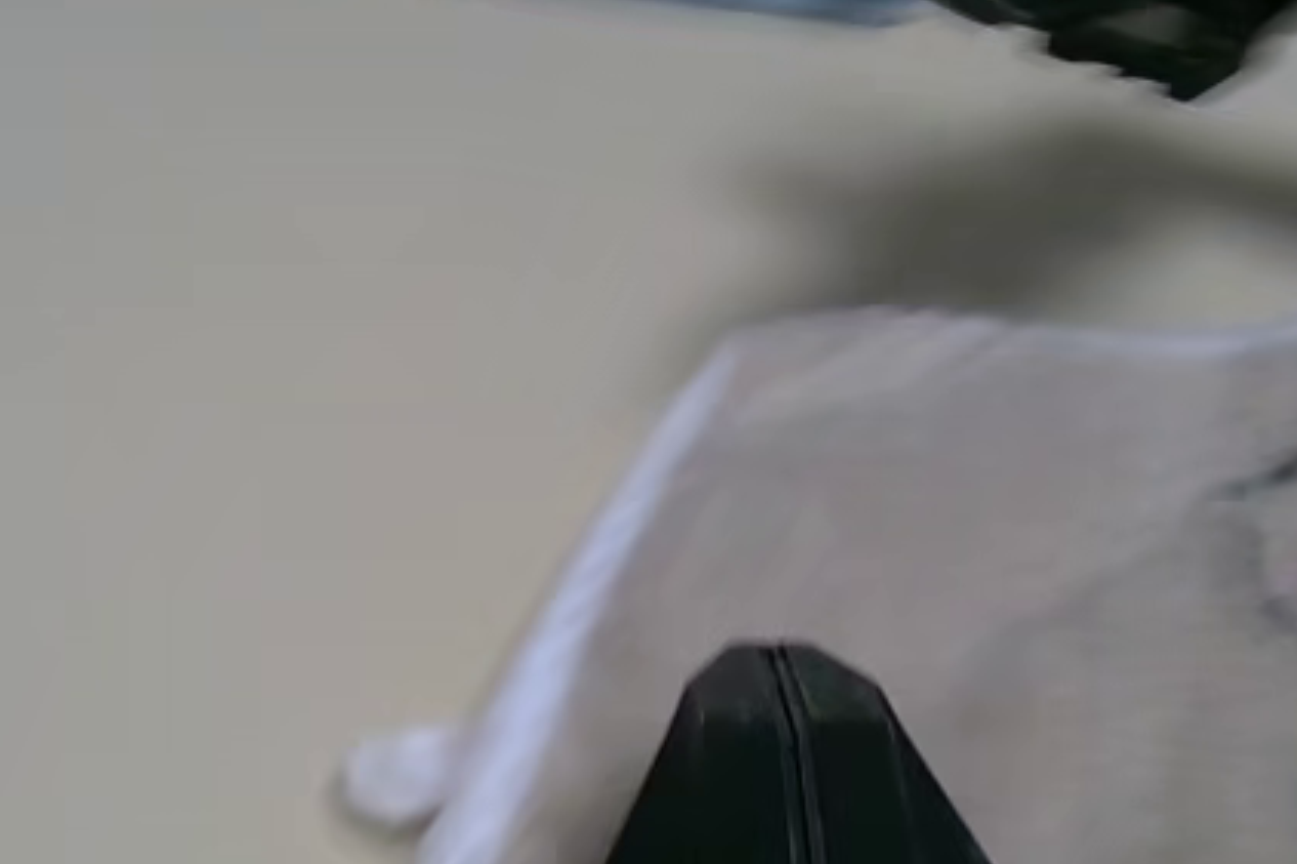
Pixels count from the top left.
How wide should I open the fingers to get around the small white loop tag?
around 1.8cm

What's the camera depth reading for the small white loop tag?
around 19.4cm

